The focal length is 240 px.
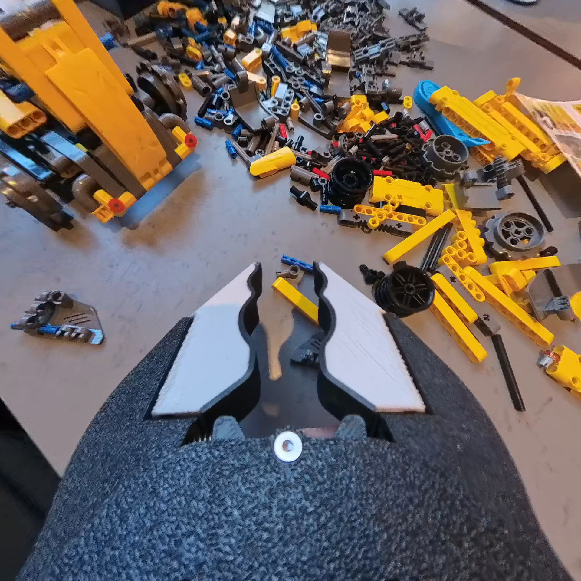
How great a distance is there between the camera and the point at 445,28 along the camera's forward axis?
0.917ft

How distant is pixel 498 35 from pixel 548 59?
0.062 meters

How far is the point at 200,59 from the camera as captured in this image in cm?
21.9

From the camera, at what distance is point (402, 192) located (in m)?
0.190

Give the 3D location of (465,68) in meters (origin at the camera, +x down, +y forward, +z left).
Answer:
(-0.236, 0.259, -0.186)

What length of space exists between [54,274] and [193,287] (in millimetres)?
85

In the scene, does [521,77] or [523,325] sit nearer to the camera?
[523,325]

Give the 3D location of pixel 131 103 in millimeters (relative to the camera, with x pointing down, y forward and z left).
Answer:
(-98, 127, 83)

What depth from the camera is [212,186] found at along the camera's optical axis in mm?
185

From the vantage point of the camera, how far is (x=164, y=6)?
0.231 m

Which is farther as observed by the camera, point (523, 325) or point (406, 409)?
point (523, 325)

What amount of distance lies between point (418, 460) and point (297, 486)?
0.99 inches

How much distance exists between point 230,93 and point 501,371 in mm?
280

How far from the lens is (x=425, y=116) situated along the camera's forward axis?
0.228 m

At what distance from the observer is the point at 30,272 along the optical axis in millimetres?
152

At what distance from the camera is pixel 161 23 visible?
0.230 meters

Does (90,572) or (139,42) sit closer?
(90,572)
